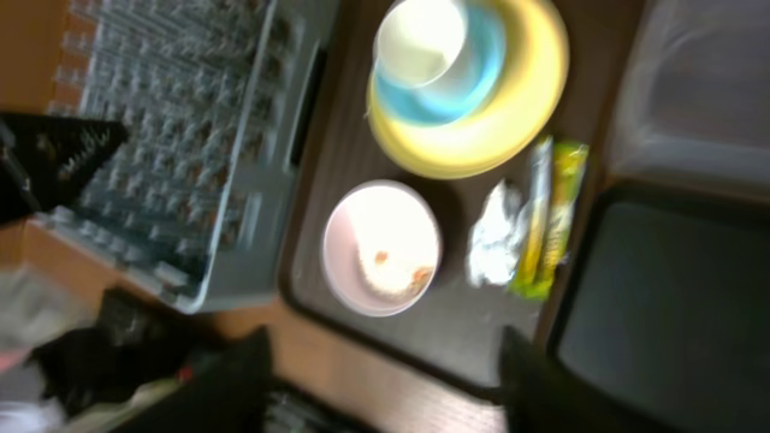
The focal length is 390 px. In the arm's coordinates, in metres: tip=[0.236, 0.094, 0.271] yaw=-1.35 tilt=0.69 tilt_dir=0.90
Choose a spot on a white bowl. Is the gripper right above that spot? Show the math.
White bowl: pixel (380, 220)
Going straight down, the gripper lands at: (524, 283)
Error right in the picture ≈ -0.138 m
Error up in the picture ≈ 0.057 m
Picture right, in the arm's axes = (cos(yaw), sin(yaw)) = (cos(-1.35), sin(-1.35)) = (0.219, -0.976)
Picture up, in the arm's axes = (-sin(yaw), cos(yaw)) = (0.976, 0.219)
Move = error right · picture right + error up · picture up = -0.138 · (0.219, -0.976) + 0.057 · (0.976, 0.219) = (0.025, 0.147) m
New position = tip + move = (0.236, 0.094) + (0.025, 0.147) = (0.261, 0.241) m
Distance to move = √(0.025² + 0.147²) = 0.149 m
Lined up (within 0.02 m)? 0.149 ≥ 0.02, so no
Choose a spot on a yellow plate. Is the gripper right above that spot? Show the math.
Yellow plate: pixel (452, 150)
Going straight down, the gripper lands at: (524, 283)
Error right in the picture ≈ -0.065 m
Error up in the picture ≈ 0.122 m
Picture right, in the arm's axes = (cos(yaw), sin(yaw)) = (cos(-1.35), sin(-1.35)) = (0.219, -0.976)
Picture up, in the arm's axes = (-sin(yaw), cos(yaw)) = (0.976, 0.219)
Move = error right · picture right + error up · picture up = -0.065 · (0.219, -0.976) + 0.122 · (0.976, 0.219) = (0.105, 0.090) m
New position = tip + move = (0.236, 0.094) + (0.105, 0.090) = (0.341, 0.184) m
Distance to move = √(0.105² + 0.090²) = 0.138 m
Lined up (within 0.02 m)? 0.138 ≥ 0.02, so no
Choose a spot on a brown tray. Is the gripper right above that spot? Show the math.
Brown tray: pixel (442, 336)
Going straight down, the gripper lands at: (524, 283)
Error right in the picture ≈ -0.080 m
Error up in the picture ≈ -0.055 m
Picture right, in the arm's axes = (cos(yaw), sin(yaw)) = (cos(-1.35), sin(-1.35)) = (0.219, -0.976)
Picture up, in the arm's axes = (-sin(yaw), cos(yaw)) = (0.976, 0.219)
Move = error right · picture right + error up · picture up = -0.080 · (0.219, -0.976) + (-0.055) · (0.976, 0.219) = (-0.071, 0.066) m
New position = tip + move = (0.236, 0.094) + (-0.071, 0.066) = (0.165, 0.160) m
Distance to move = √((-0.071)² + 0.066²) = 0.097 m
Lined up (within 0.02 m)? 0.097 ≥ 0.02, so no
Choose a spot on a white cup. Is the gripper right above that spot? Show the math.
White cup: pixel (426, 61)
Going straight down, the gripper lands at: (524, 283)
Error right in the picture ≈ -0.060 m
Error up in the picture ≈ 0.174 m
Picture right, in the arm's axes = (cos(yaw), sin(yaw)) = (cos(-1.35), sin(-1.35)) = (0.219, -0.976)
Picture up, in the arm's axes = (-sin(yaw), cos(yaw)) = (0.976, 0.219)
Move = error right · picture right + error up · picture up = -0.060 · (0.219, -0.976) + 0.174 · (0.976, 0.219) = (0.157, 0.097) m
New position = tip + move = (0.236, 0.094) + (0.157, 0.097) = (0.393, 0.191) m
Distance to move = √(0.157² + 0.097²) = 0.185 m
Lined up (within 0.02 m)? 0.185 ≥ 0.02, so no
